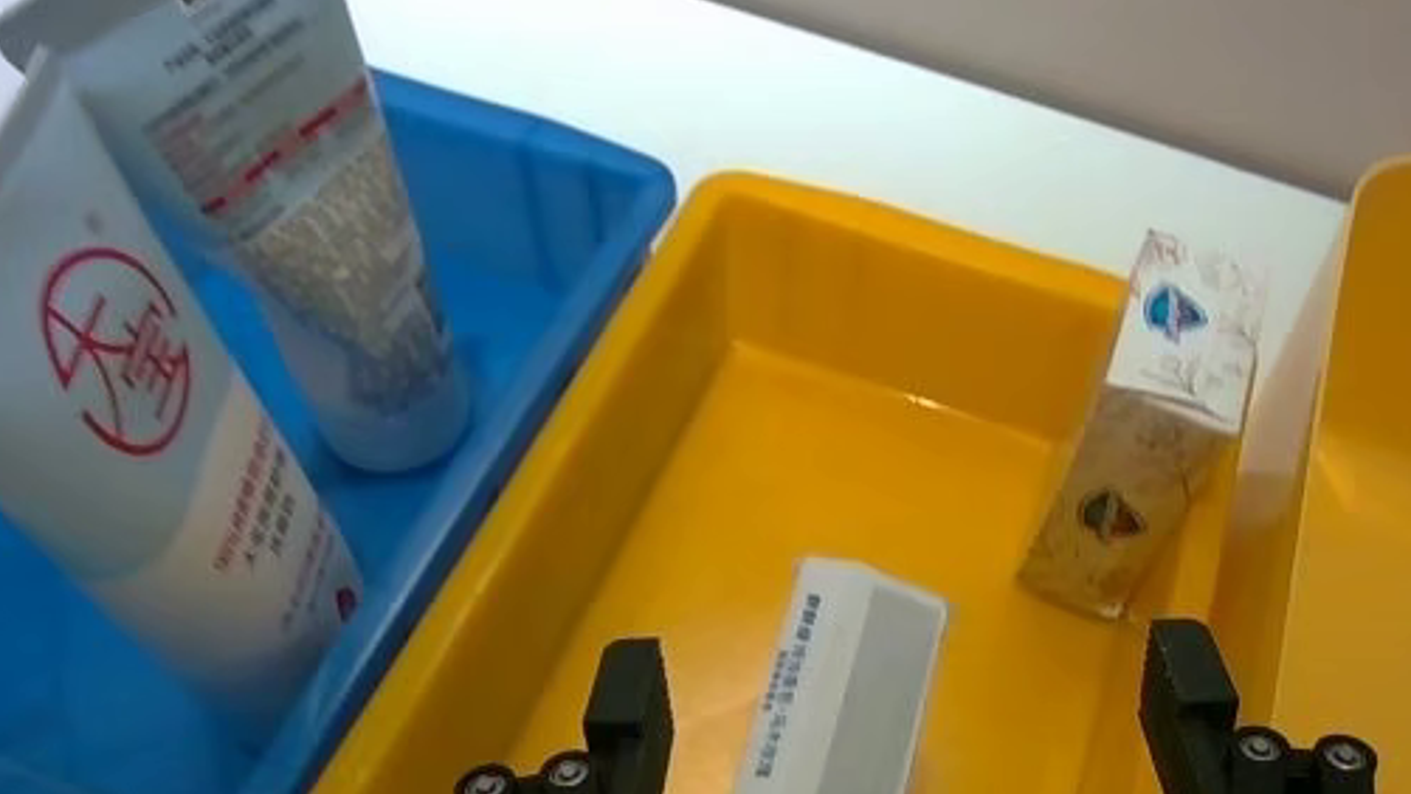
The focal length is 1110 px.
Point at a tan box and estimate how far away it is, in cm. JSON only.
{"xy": [1119, 480], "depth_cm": 29.0}
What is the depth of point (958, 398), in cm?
37.3
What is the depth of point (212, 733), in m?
0.297
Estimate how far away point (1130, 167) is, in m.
0.463
